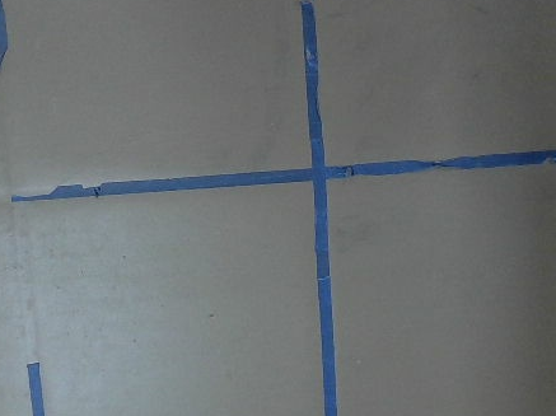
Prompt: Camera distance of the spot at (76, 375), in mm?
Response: 484 millimeters

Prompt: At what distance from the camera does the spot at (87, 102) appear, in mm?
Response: 469 millimeters

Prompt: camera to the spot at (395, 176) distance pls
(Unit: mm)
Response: 479 millimeters

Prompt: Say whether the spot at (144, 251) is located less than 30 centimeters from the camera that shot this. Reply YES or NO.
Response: NO

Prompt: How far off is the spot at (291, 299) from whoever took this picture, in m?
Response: 0.484 meters

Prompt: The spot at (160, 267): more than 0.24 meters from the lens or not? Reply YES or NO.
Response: YES

